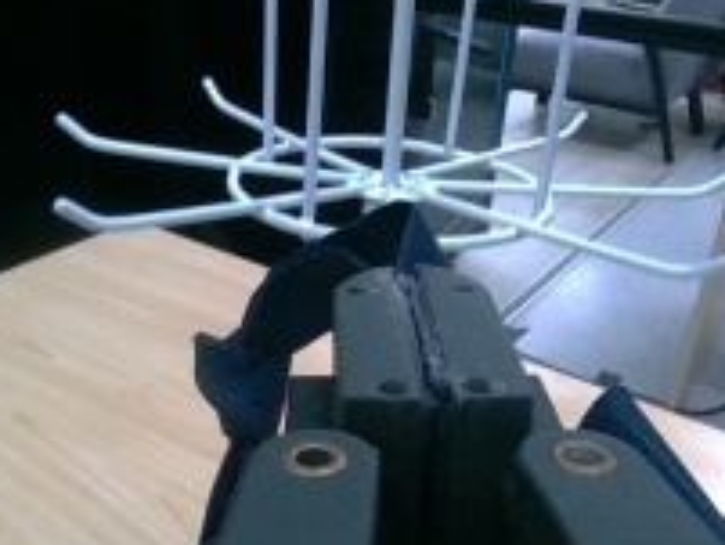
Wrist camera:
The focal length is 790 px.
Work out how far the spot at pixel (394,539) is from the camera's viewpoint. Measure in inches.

3.3

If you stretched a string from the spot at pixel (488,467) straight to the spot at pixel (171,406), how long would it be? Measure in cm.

41.4

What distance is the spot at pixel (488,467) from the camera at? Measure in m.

0.079

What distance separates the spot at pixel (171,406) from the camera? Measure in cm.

46.9

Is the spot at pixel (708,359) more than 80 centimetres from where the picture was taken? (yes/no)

yes

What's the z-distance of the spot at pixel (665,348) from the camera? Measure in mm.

1865

